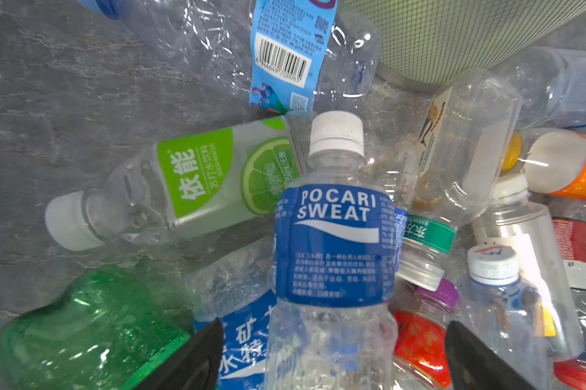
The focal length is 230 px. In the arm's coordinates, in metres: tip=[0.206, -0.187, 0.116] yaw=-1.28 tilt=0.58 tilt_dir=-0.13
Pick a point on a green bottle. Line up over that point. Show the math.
Green bottle: at (76, 351)
Going straight down, the gripper lands at: (325, 339)
Offset right in the image: about -0.111 m
Offset up in the image: about -0.016 m
Image right, in the arm's axes = (cos(yaw), sin(yaw)) = (cos(-1.28), sin(-1.28)) = (0.287, -0.958)
Image up, in the arm's axes = (-sin(yaw), cos(yaw)) = (0.958, 0.287)
Move = offset right * image right + offset up * image up = -0.111 * (0.287, -0.958) + (-0.016) * (0.958, 0.287) = (-0.047, 0.102) m
Target = tip + move = (0.206, -0.187) + (-0.047, 0.102) = (0.159, -0.085) m
Distance to move = sqrt((-0.047)^2 + 0.102^2) = 0.112 m
Lined up already (within 0.02 m)? 0.112 >= 0.02, so no
